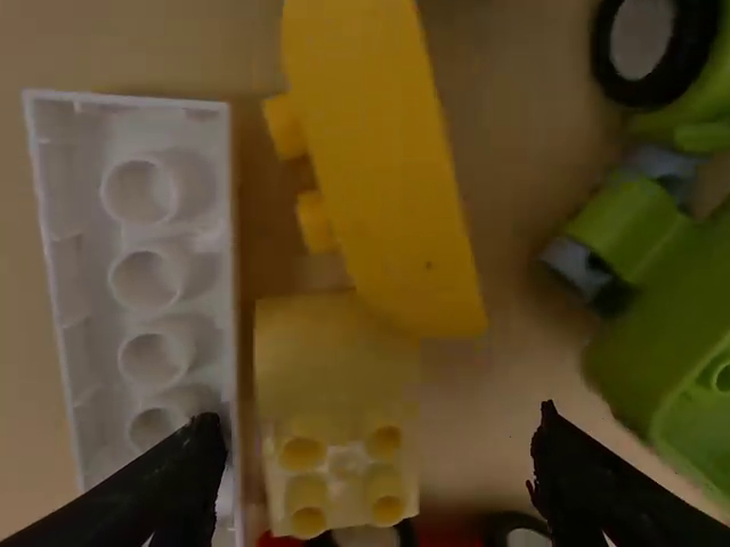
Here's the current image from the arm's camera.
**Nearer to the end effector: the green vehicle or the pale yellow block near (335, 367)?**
the pale yellow block

